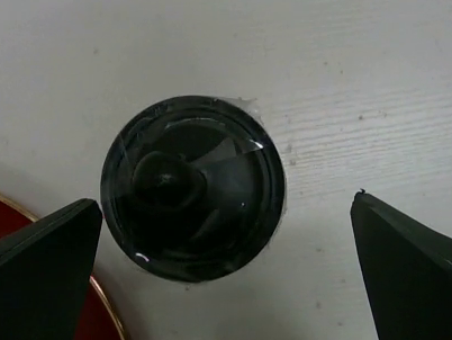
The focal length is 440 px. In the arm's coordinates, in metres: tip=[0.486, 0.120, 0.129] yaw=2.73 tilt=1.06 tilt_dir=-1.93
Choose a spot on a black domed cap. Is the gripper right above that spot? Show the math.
Black domed cap: pixel (193, 186)
Where the gripper would land: (224, 207)
Offset right in the image ≈ -0.003 m
Offset up in the image ≈ 0.003 m
Image right, in the arm's axes = (cos(yaw), sin(yaw)) = (cos(2.73), sin(2.73)) = (-0.916, 0.400)
Image up, in the arm's axes = (-sin(yaw), cos(yaw)) = (-0.400, -0.916)
Move = offset right × image right + offset up × image up = -0.003 × (-0.916, 0.400) + 0.003 × (-0.400, -0.916) = (0.002, -0.004) m
Target = tip + move = (0.486, 0.120) + (0.002, -0.004) = (0.488, 0.116) m
Distance to move = √(0.002² + (-0.004)²) = 0.004 m
Lined up (within 0.02 m)? 0.004 < 0.02, so yes
